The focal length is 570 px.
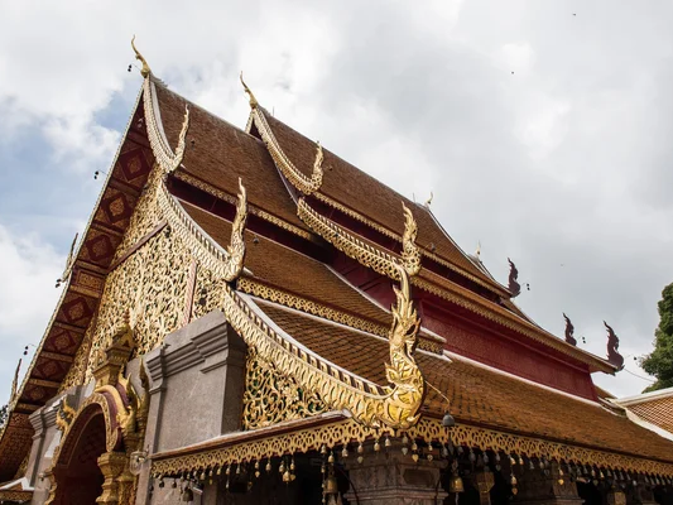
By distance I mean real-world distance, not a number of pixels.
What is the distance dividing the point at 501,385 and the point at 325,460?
3.02 m

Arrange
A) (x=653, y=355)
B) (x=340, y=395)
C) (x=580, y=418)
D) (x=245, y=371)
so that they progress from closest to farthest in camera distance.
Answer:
(x=340, y=395), (x=245, y=371), (x=580, y=418), (x=653, y=355)

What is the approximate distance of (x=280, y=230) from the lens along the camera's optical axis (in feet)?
24.2

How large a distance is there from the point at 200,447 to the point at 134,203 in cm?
526

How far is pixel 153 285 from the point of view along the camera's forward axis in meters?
6.66

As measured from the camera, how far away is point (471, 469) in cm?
424

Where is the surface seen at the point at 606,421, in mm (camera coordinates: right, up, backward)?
(3343, -2087, -7143)

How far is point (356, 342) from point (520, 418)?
4.34 ft

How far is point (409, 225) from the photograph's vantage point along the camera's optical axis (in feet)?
20.0

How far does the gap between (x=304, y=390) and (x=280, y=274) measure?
2219mm

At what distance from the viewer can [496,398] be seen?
14.8ft

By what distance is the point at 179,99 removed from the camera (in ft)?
29.3

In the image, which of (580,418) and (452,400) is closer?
(452,400)

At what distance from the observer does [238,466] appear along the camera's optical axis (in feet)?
11.7

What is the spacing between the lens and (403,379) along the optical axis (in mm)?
2745

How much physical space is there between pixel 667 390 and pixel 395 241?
4.74 meters

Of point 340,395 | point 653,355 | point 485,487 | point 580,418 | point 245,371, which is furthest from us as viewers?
point 653,355

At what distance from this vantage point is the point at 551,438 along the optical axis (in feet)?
11.7

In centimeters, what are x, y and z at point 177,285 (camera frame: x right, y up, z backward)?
(-172, -36, -613)

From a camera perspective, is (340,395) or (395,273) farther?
(395,273)

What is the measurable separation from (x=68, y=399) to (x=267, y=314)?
4.62 m

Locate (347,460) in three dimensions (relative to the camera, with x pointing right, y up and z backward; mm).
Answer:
(69, -1266, -3479)

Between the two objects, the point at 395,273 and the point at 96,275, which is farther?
the point at 96,275
